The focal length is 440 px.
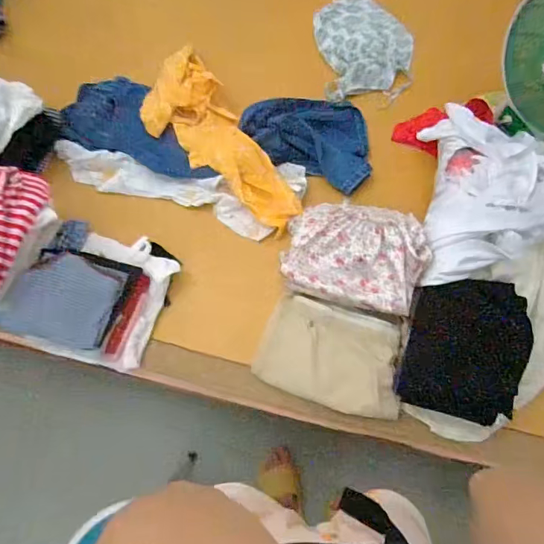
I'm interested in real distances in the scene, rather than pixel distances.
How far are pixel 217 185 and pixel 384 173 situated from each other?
1.365ft

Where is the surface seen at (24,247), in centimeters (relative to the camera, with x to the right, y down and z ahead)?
(-41.4, -4.2, 76.5)

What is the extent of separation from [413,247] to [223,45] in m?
1.08

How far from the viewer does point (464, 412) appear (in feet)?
2.44

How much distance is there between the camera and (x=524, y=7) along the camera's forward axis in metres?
0.79

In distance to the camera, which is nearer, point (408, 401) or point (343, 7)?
point (408, 401)

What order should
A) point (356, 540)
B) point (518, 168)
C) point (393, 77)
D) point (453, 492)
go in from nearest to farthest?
1. point (356, 540)
2. point (453, 492)
3. point (518, 168)
4. point (393, 77)

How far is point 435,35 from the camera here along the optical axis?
4.322 ft

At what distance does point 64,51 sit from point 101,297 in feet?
2.85

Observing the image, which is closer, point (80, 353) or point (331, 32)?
point (80, 353)

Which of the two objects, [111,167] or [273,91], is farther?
[273,91]

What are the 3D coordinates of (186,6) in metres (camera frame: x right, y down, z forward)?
(-0.264, -0.832, 1.392)

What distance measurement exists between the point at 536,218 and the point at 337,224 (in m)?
0.36

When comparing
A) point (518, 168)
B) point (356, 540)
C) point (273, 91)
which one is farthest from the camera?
point (273, 91)

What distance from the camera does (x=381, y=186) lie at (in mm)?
1072

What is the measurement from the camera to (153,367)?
83.2cm

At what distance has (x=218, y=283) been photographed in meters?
0.95

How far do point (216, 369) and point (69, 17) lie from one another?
3.511 ft

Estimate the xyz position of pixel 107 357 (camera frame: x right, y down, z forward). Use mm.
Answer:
(-287, 150, 793)

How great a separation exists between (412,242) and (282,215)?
273 millimetres

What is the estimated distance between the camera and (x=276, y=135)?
92.1 centimetres

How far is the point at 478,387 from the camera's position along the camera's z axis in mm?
750

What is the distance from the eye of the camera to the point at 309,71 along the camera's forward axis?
151.1 cm
